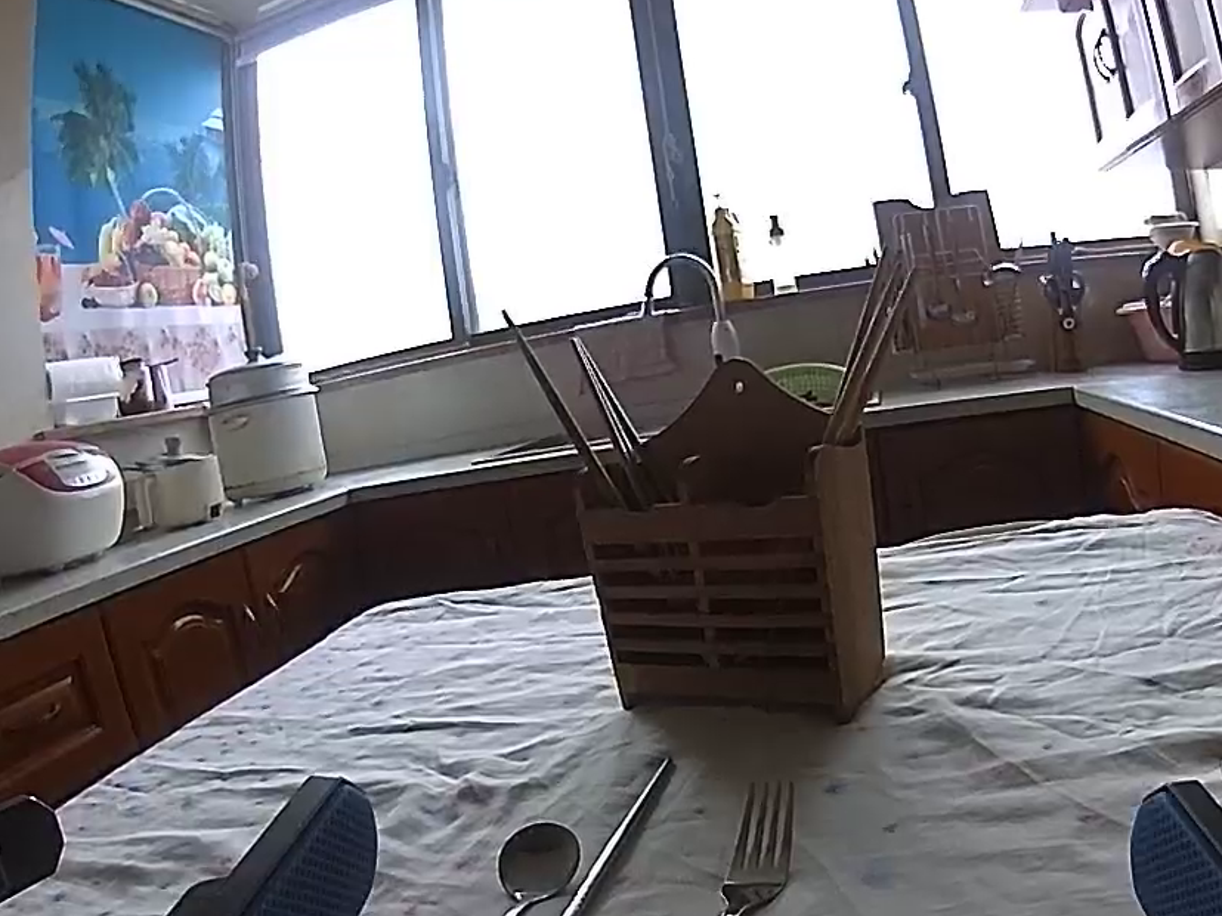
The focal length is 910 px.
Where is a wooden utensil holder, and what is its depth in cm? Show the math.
Pixel: (724, 602)
Opposite edges: (601, 616), (876, 575)
Span in pixels = √((876 - 601)² + (616 - 575)²) = 278 px
Physical span ≈ 15.6 cm
Distance from the camera = focal length × physical span / span in pixels = 910 × 15.6 / 278 = 51.1 cm
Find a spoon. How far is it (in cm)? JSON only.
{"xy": [544, 856], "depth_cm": 33.5}
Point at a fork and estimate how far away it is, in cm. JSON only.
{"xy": [766, 835], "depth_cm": 35.2}
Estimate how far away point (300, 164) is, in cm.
242.5
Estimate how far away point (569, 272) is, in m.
2.401
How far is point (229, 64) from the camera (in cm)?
229.3
